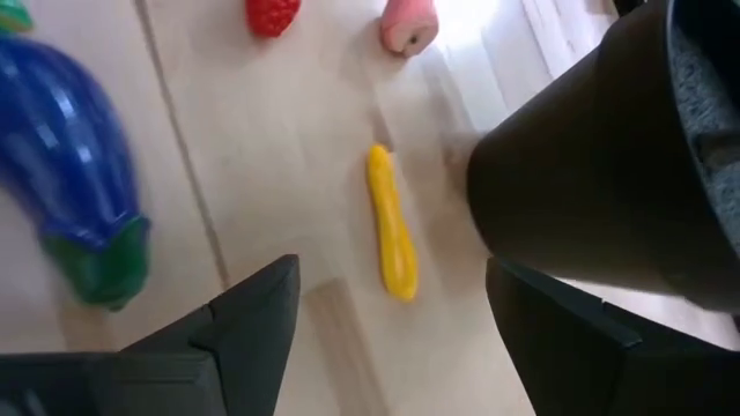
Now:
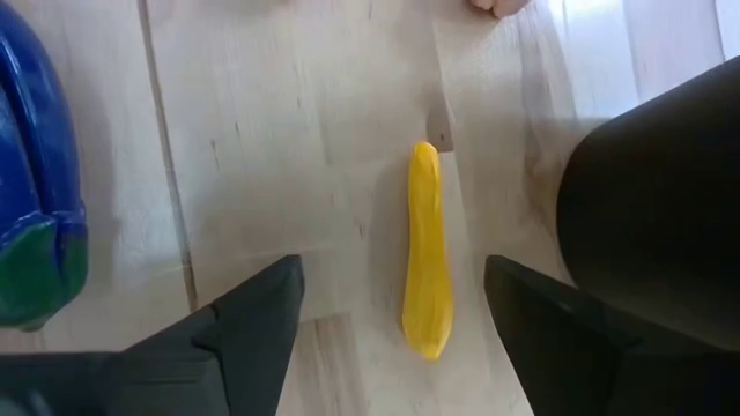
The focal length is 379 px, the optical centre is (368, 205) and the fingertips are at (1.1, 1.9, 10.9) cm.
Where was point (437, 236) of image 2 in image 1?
[397, 209]
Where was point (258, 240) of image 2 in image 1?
[269, 230]
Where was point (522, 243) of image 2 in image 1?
[450, 212]
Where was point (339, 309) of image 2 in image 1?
[335, 275]
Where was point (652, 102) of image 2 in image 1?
[516, 113]
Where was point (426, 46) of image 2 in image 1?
[363, 80]
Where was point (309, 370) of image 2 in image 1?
[320, 325]
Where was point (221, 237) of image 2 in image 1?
[241, 231]
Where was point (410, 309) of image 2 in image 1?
[388, 266]
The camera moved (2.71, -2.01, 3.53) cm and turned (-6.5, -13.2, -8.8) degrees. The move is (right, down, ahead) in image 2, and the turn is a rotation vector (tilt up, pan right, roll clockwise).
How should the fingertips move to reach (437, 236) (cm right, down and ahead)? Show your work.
Same point in image 1: (397, 209)
Lens distortion: small
Without the rotation = (397, 209) rotated by (6.5, 13.2, 8.8) degrees = (491, 177)
Disparity in y = 177 - 236 = -59 px
Pixels from centre = 177 - 205 = -28 px
Depth = (focal length × move down - pixels from centre × move ahead) / disparity = (379 × (-2.01) - (-28) × 3.53) / (-59) = (-761.79 - (-98.84)) / (-59) = -662.95 / (-59) = 11.2 cm
Right of the camera = (x - centre x) × depth / focal length = (437 - 368) × 11.2 / 379 = 2.0 cm
Down from the camera = (y - centre y) × depth / focal length = (236 - 205) × 11.2 / 379 = 0.9 cm
Offset = (right, down, depth) - fingertips = (2.0, 0.9, 11.2) - (1.1, 1.9, 10.9) = (0.9, -1.0, 0.3) cm
Between the fingers? maybe
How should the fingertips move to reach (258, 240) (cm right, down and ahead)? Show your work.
Same point in image 1: (269, 230)
Lens distortion: small
Without the rotation = (269, 230) rotated by (6.5, 13.2, 8.8) degrees = (359, 178)
Disparity in x = 359 - 258 = 101 px
Pixels from centre = 359 - 368 = -9 px
Depth = (focal length × move right - pixels from centre × move ahead) / disparity = (379 × 2.71 - (-9) × 3.53) / 101 = (1027.09 - (-31.77)) / 101 = 1058.86 / 101 = 10.5 cm
Right of the camera = (x - centre x) × depth / focal length = (258 - 368) × 10.5 / 379 = -3.0 cm
Down from the camera = (y - centre y) × depth / focal length = (240 - 205) × 10.5 / 379 = 1.0 cm
Offset = (right, down, depth) - fingertips = (-3.0, 1.0, 10.5) - (1.1, 1.9, 10.9) = (-4.1, -0.9, -0.4) cm
Between the fingers? maybe
